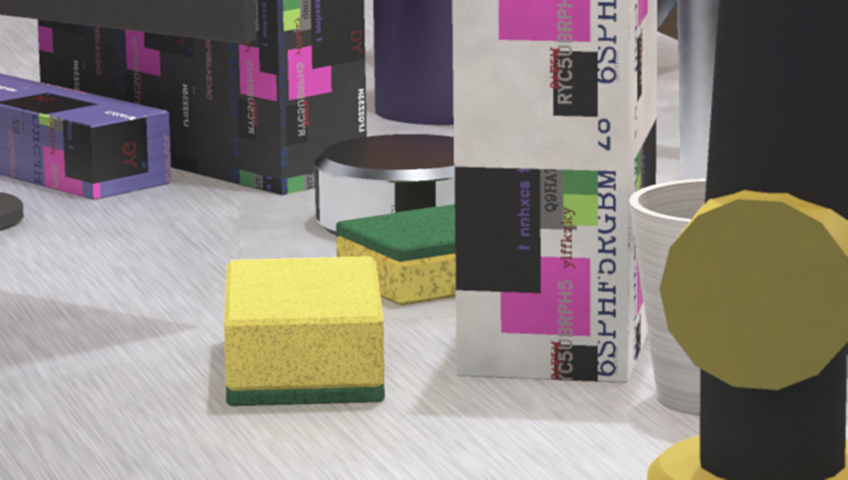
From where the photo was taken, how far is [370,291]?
1236 millimetres

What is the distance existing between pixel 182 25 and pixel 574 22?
19.8 cm

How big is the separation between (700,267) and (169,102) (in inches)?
25.74

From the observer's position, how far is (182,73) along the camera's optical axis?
62.15 inches

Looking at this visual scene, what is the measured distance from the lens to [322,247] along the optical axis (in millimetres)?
1440

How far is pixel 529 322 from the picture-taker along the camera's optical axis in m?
1.229

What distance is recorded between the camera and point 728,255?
97.5cm

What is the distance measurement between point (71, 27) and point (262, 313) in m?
0.471

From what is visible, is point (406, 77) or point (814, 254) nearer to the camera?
point (814, 254)

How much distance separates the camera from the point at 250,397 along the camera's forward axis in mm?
1205

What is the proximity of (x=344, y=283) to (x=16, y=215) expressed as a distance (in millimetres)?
288

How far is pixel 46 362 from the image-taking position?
4.158 ft

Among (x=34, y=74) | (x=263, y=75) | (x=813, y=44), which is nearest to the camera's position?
(x=813, y=44)

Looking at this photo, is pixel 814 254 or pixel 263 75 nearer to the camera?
pixel 814 254

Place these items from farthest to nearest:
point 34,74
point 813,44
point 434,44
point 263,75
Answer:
point 34,74, point 434,44, point 263,75, point 813,44

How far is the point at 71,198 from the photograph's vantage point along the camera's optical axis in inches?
60.64

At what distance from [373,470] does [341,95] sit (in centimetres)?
45.2

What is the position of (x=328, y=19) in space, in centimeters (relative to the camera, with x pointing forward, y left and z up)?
(153.9, 4.7, 10.8)

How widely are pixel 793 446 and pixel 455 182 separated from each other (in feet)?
0.858

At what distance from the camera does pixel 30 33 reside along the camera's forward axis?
6.462ft

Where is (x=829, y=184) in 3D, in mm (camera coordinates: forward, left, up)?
(978, -126, 17)

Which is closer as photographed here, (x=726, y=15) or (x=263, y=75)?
(x=726, y=15)

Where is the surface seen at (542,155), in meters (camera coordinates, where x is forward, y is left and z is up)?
(1.211, -0.046, 0.033)
